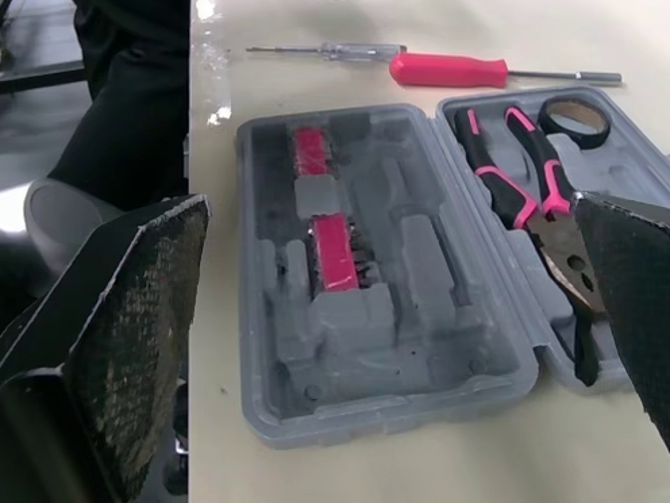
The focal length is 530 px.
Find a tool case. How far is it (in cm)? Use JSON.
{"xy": [453, 327], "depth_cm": 23.2}
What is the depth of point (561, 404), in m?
0.21
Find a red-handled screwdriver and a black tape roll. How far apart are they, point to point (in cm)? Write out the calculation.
Red-handled screwdriver: at (414, 69), depth ≈ 37.7 cm
Black tape roll: at (570, 116), depth ≈ 33.6 cm
Difference in the image plane ≈ 10.2 cm
Depth difference = 37.7 - 33.6 = 4.1 cm
Total distance = √(difference in the image plane² + depth difference²) = √(10.2² + 4.1²) = 11.0 cm
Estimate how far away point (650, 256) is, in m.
0.08
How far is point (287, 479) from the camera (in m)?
0.20
